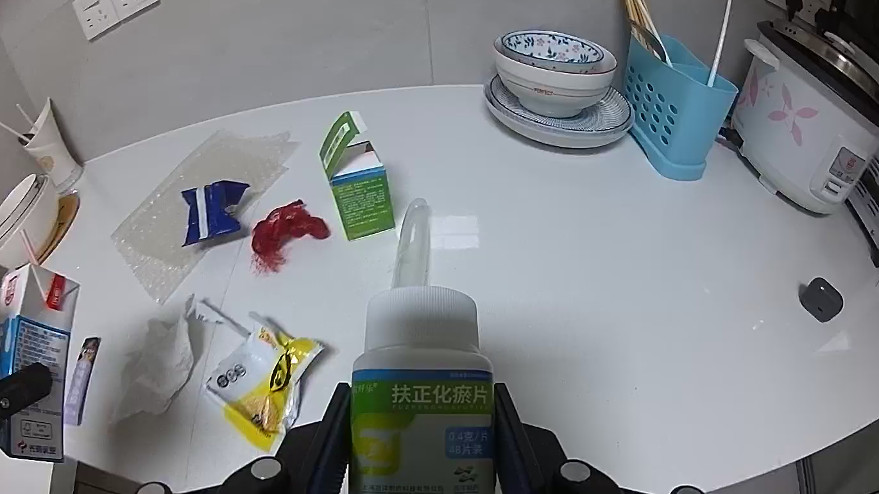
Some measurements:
For the green box, the width is 1.8 inches.
